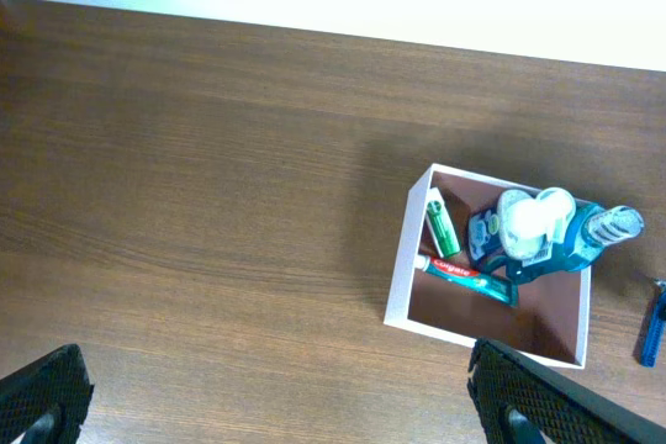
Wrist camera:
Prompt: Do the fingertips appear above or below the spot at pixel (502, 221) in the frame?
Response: Below.

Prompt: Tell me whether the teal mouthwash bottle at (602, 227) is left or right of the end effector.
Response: Right.

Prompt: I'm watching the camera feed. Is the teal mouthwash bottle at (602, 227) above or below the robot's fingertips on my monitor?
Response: Above.

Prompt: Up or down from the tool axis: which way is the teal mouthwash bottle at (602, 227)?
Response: Down.

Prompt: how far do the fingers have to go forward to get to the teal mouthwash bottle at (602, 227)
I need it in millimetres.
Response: 267 millimetres.

